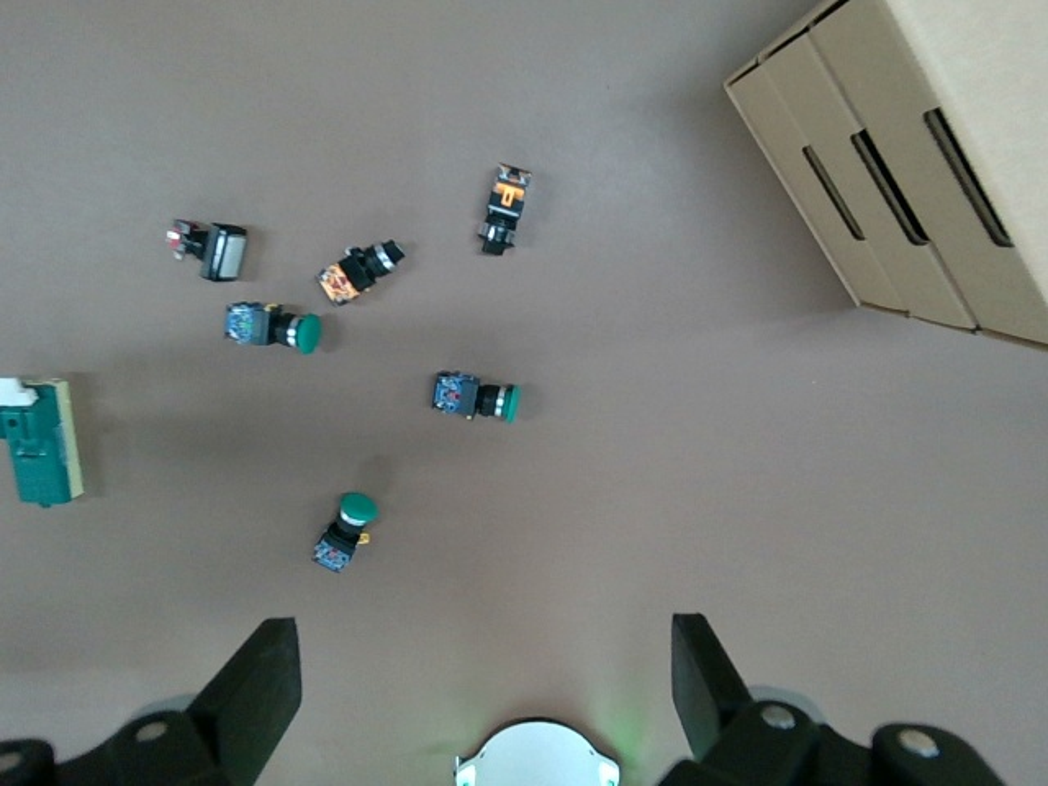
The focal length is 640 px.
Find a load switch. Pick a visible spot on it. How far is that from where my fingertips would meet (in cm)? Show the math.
Where the fingertips would meet: pixel (486, 626), depth ≈ 16.4 cm
Load switch: pixel (43, 442), depth ≈ 59.5 cm
Ahead = object depth - fingertip depth = 59.5 - 16.4 = 43.1 cm
Right of the fingertips ≈ -44.9 cm
Down from the fingertips ≈ -1.5 cm
Total distance = √(ahead² + right² + down²) = √(43.1² + (-44.9)² + (-1.5)²) = 62.3 cm
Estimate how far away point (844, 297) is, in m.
0.594
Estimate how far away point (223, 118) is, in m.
0.555
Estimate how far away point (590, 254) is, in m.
0.585
